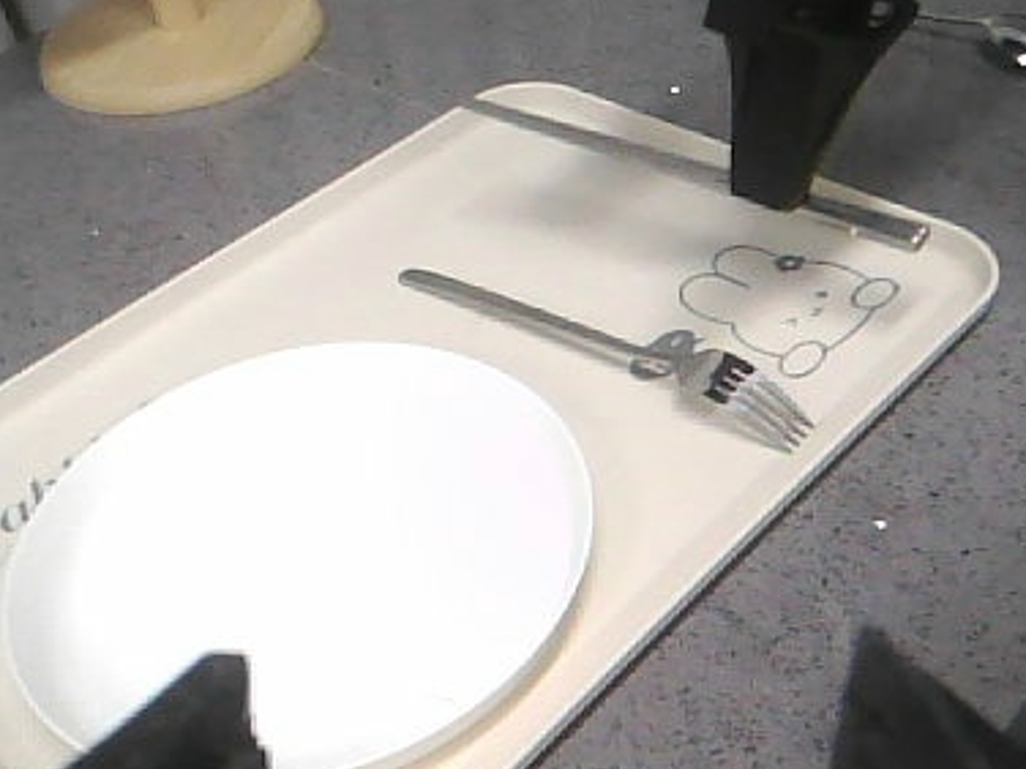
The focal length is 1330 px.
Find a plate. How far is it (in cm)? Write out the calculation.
Location: (358, 516)
Edge pixels: (9, 568), (582, 568)
Size in pixels = 582 − 9 = 573 px
Physical size ≈ 18.2 cm
Distance from the camera = focal length × physical size / size in pixels = 1330 × 18.2 / 573 = 42.2 cm
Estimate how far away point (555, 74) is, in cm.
66.3
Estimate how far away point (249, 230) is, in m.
0.592
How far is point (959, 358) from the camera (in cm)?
47.7
